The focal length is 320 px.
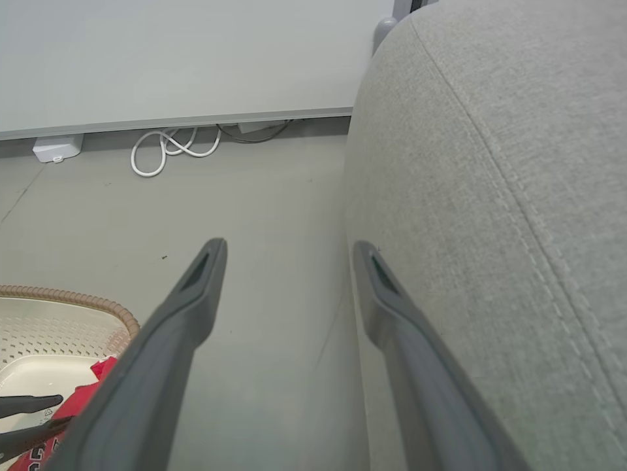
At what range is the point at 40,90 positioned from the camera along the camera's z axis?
1.801 ft

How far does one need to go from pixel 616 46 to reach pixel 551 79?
0.052m

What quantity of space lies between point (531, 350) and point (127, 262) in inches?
21.35

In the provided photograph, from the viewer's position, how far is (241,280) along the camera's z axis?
48.2 cm

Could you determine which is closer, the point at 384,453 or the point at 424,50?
the point at 384,453

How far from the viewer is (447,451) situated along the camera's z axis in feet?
0.174

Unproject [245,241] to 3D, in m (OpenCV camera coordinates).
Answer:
(-0.115, 0.009, 0.530)

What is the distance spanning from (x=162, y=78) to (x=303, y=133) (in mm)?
305

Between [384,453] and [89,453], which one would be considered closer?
[89,453]

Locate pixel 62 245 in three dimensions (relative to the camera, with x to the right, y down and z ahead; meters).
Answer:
(-0.436, 0.018, 0.517)

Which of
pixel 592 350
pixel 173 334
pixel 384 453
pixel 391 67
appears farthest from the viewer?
pixel 391 67

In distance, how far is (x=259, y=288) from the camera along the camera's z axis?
0.476m

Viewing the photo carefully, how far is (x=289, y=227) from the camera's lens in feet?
1.798

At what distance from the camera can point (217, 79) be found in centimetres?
57.4

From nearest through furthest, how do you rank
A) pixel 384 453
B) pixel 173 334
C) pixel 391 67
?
pixel 173 334
pixel 384 453
pixel 391 67

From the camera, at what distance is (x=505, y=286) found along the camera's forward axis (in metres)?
0.124

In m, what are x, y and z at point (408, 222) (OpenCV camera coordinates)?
(0.055, -0.008, 0.188)

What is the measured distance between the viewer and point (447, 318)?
0.143 meters

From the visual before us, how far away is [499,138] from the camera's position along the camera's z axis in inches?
6.14

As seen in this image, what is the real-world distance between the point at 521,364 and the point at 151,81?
670 millimetres

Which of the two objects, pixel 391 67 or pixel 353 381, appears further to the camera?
pixel 353 381

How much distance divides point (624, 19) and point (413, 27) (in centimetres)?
14.0

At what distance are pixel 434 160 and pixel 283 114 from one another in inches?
20.48
